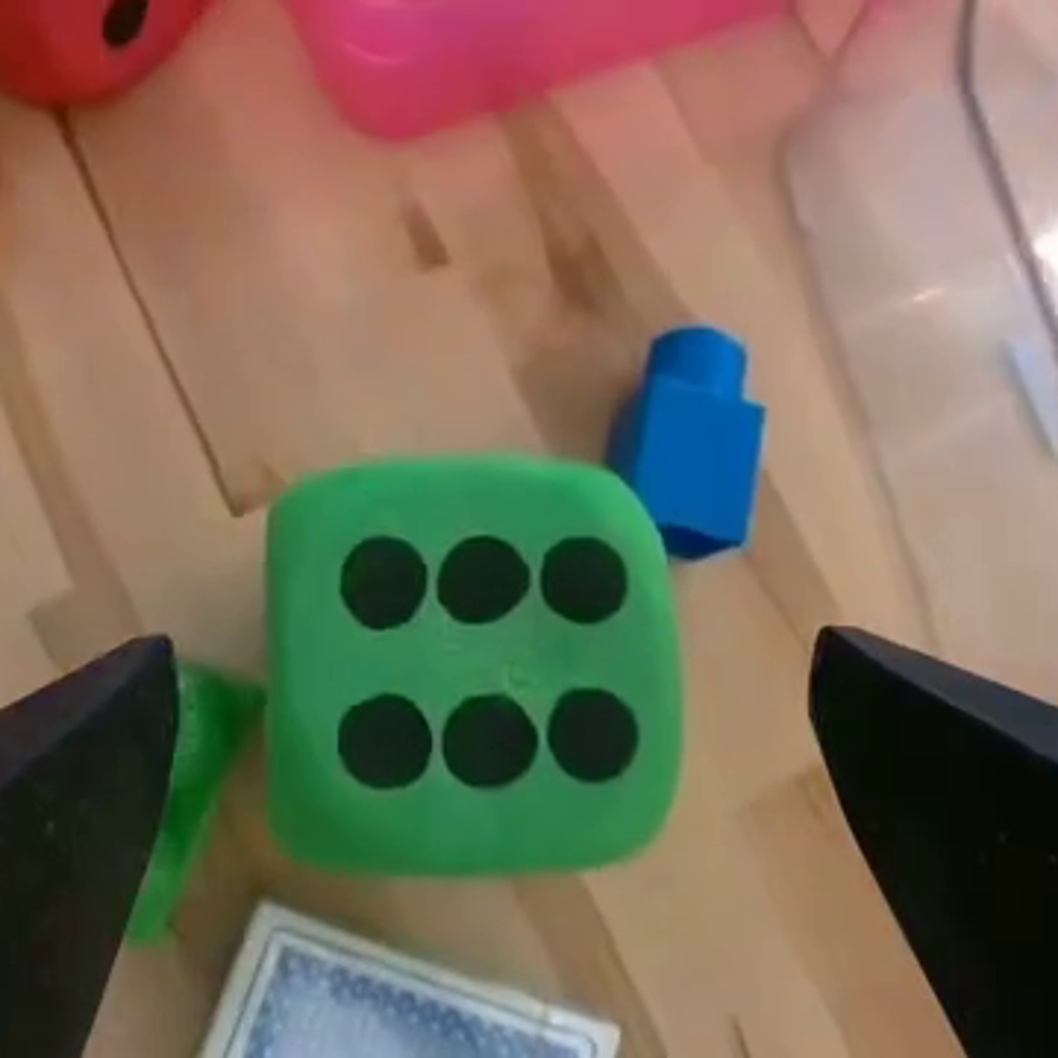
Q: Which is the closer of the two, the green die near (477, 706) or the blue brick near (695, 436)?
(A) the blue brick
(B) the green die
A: B
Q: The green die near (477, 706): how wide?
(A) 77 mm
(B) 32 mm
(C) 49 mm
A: A
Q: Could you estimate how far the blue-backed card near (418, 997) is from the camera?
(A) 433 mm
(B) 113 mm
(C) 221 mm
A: C
